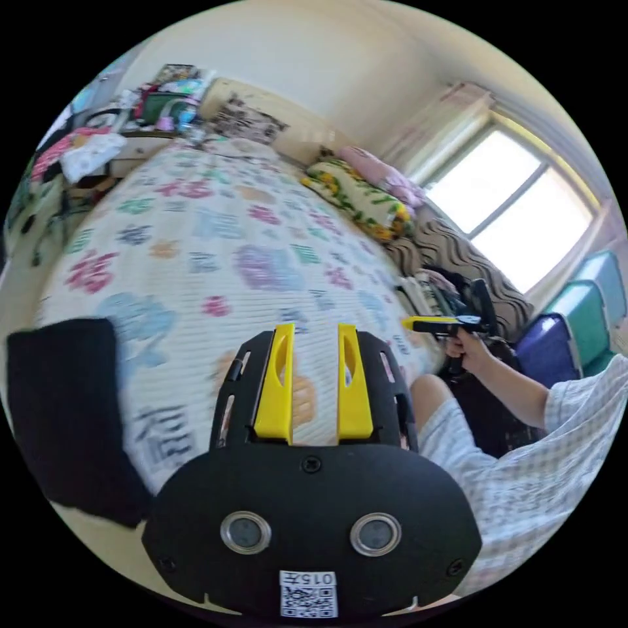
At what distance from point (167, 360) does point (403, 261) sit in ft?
5.069

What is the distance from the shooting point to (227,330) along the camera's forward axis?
34.6cm

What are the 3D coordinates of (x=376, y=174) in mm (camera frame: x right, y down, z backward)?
(503, -1219, -1188)

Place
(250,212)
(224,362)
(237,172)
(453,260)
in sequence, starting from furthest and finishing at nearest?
(453,260), (237,172), (250,212), (224,362)

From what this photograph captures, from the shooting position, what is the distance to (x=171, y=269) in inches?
13.16

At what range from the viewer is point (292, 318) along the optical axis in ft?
1.490

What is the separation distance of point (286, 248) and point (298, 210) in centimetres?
42.8

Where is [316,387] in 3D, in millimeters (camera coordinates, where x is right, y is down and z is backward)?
(0, 147, -388)

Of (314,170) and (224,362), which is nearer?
(224,362)

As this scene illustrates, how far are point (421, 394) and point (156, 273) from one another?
87.1 centimetres

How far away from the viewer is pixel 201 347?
30.0 centimetres

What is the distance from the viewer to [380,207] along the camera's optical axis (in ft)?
3.895

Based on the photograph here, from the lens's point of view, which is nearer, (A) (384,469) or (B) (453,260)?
(A) (384,469)

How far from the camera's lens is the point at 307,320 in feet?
1.575

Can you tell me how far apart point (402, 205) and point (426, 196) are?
590 mm

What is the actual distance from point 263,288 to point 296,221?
492 millimetres

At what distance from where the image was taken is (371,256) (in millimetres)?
1088

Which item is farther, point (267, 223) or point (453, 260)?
point (453, 260)

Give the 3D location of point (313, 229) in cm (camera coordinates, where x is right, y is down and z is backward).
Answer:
(-1.2, -43.2, -81.1)

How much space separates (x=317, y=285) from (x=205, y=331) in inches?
14.53

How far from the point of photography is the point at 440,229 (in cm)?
117.7

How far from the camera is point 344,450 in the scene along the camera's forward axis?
0.163 ft

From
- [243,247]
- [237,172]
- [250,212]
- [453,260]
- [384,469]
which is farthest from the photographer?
[453,260]
